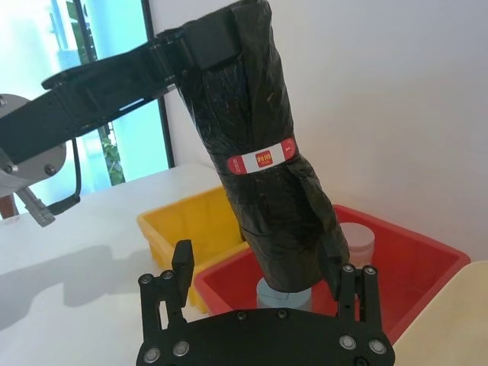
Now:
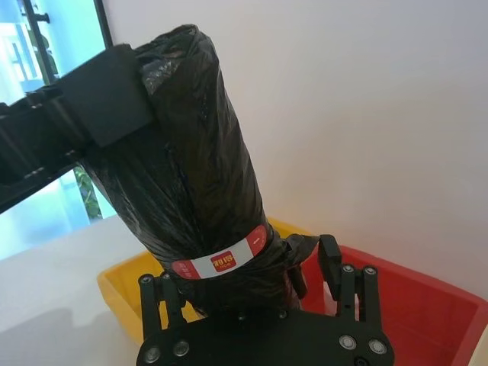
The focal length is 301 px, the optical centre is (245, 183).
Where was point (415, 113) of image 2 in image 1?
[425, 93]
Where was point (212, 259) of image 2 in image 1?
[256, 155]
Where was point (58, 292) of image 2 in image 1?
[98, 233]
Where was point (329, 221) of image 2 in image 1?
[339, 190]
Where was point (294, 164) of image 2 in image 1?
[313, 137]
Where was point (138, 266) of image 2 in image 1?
[170, 212]
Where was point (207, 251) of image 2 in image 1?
[254, 147]
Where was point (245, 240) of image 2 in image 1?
[280, 145]
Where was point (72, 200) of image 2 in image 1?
[98, 170]
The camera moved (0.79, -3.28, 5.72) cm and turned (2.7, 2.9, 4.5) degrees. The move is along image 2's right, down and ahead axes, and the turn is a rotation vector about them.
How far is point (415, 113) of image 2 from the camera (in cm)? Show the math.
In image 1: (425, 93)
Lens distortion: small
Without the rotation = (425, 93) rotated by (-2.7, -2.9, -4.5) degrees = (396, 98)
Parallax in x = 396 − 415 = -19 px
Pixels from centre = 396 − 245 = 151 px
Depth = (focal length × move right − pixels from centre × move ahead) ÷ parallax = (301 × 0.79 − 151 × 5.72) ÷ (-19) = (237.79 − 863.72) ÷ (-19) = -625.93 ÷ (-19) = 32.9 cm
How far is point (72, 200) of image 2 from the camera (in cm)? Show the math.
In image 1: (98, 170)
Lens distortion: small
Without the rotation = (98, 170) rotated by (-2.7, -2.9, -4.5) degrees = (79, 197)
Parallax in x = 79 − 72 = 7 px, too small to triangulate
Depth by eye ≈ 201.7 cm
